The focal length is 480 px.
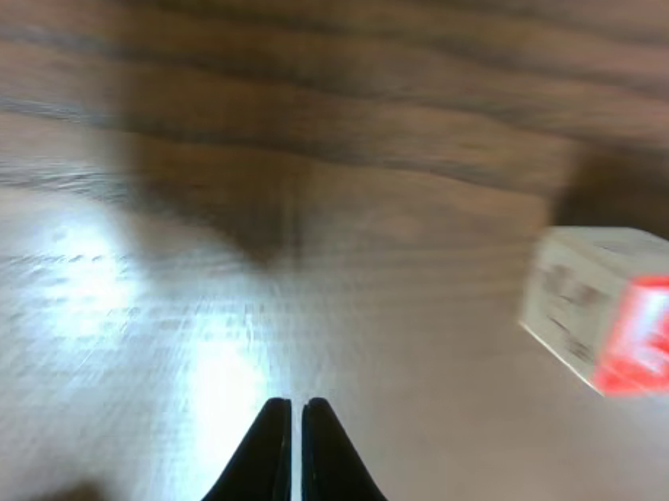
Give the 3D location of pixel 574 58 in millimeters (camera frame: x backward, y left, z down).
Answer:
(-112, -54, -44)

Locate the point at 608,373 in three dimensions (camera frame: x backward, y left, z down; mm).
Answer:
(-111, -61, 28)

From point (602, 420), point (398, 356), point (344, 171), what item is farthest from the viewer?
point (602, 420)

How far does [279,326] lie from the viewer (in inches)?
4.79

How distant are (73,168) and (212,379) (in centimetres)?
6.3

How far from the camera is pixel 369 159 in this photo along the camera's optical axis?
0.110 metres

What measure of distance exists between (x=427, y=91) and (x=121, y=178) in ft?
0.228

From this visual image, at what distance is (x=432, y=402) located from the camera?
0.475 ft

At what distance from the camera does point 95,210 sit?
99mm

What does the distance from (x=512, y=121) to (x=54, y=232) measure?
10.7 cm

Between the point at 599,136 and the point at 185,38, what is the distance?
100mm

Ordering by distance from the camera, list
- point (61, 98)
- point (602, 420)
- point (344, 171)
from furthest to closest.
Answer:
point (602, 420) → point (344, 171) → point (61, 98)

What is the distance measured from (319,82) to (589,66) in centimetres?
6.3

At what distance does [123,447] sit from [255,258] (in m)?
0.067

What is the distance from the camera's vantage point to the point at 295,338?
0.124 meters

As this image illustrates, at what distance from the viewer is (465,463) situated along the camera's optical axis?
0.159 m

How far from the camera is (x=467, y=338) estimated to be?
0.452 feet

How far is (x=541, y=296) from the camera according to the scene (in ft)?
0.419

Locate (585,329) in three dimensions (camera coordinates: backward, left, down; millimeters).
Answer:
(-113, -57, 18)

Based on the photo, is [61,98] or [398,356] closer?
[61,98]

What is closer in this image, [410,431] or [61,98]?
[61,98]

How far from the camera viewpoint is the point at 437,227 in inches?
4.77

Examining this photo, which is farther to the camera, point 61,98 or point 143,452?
point 143,452
